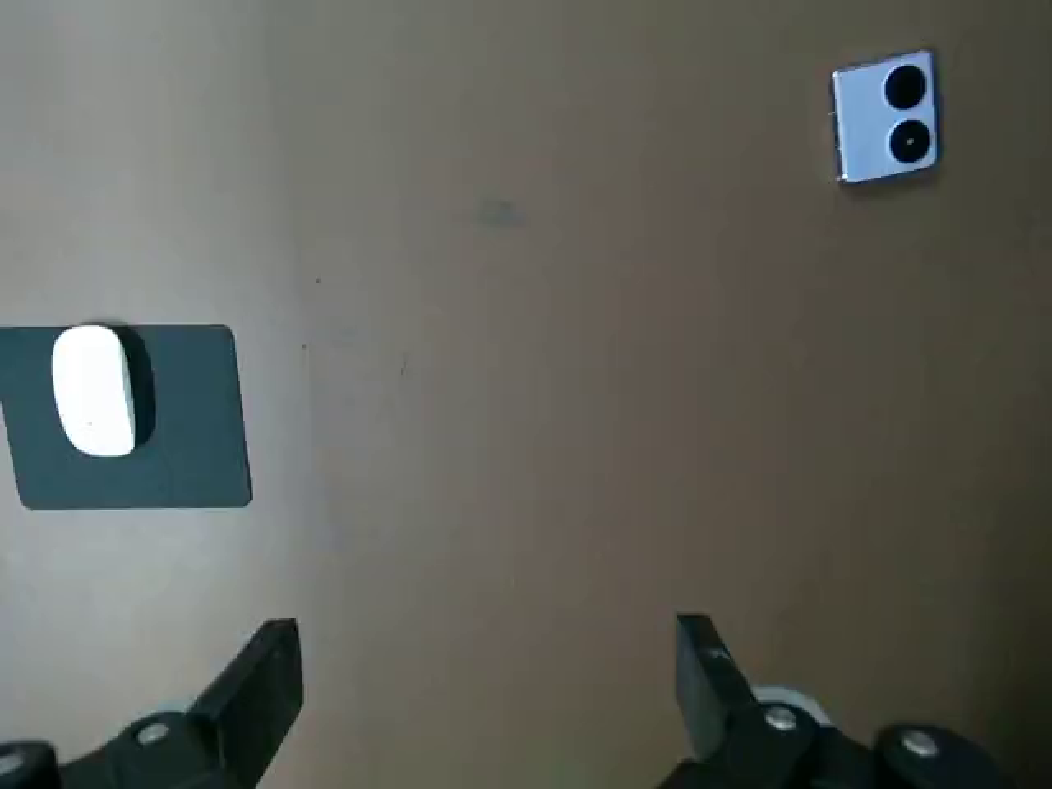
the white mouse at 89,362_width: 6.7 cm
